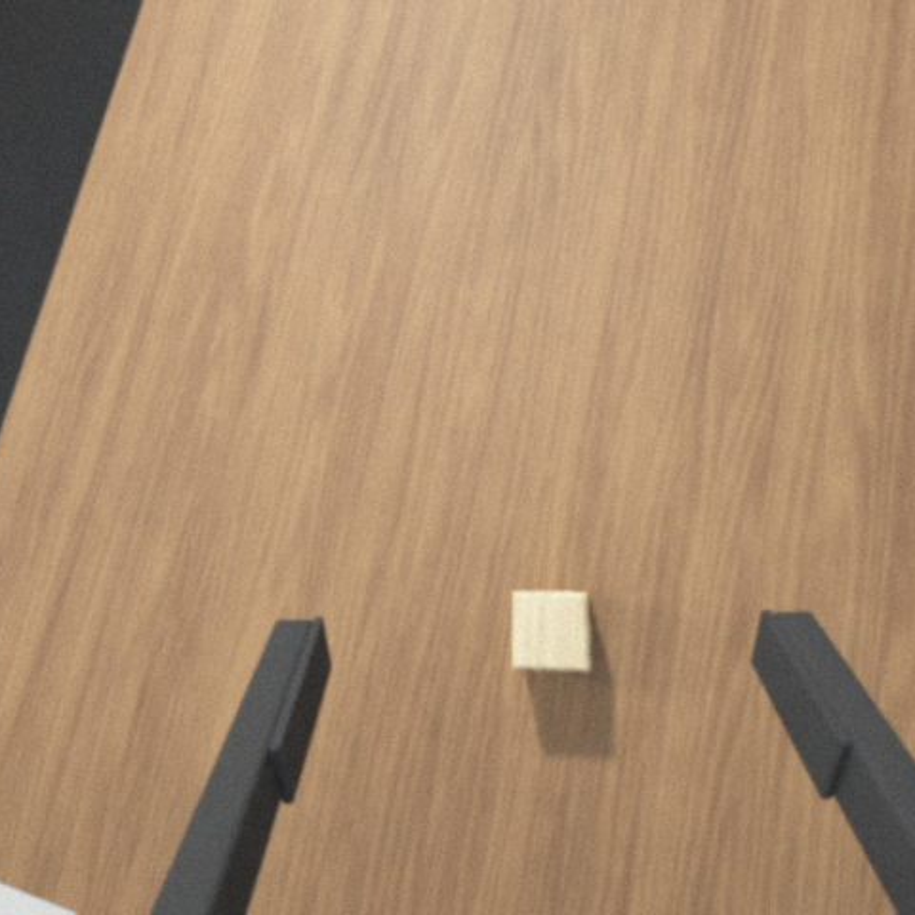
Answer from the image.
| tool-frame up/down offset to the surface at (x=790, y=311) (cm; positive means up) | 3.6 |
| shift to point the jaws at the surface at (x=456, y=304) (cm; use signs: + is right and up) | -2.3, 3.2 |
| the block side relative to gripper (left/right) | right |
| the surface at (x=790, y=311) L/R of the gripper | right |
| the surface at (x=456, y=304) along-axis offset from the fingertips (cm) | 16.9 |
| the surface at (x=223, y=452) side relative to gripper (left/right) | left |
